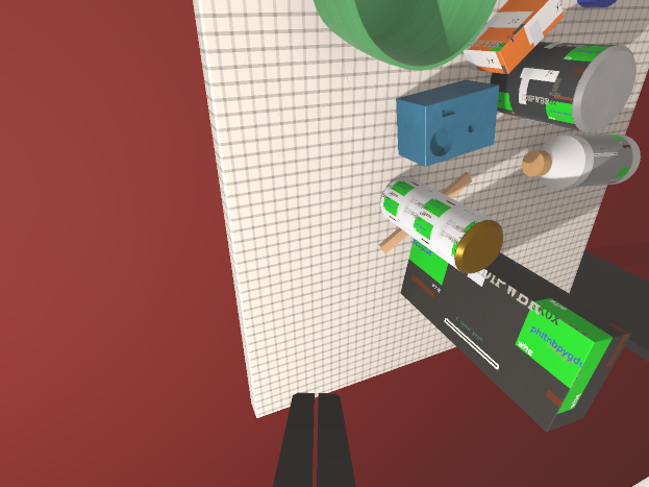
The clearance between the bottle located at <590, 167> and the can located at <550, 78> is 4 cm.
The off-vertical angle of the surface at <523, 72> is 0 deg.
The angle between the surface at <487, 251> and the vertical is 90 deg.
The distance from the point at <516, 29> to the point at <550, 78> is 5 cm.
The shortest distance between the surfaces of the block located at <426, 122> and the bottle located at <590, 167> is 9 cm.
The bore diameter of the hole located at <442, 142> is 3 cm.
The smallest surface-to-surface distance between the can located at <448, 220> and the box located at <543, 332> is 2 cm.
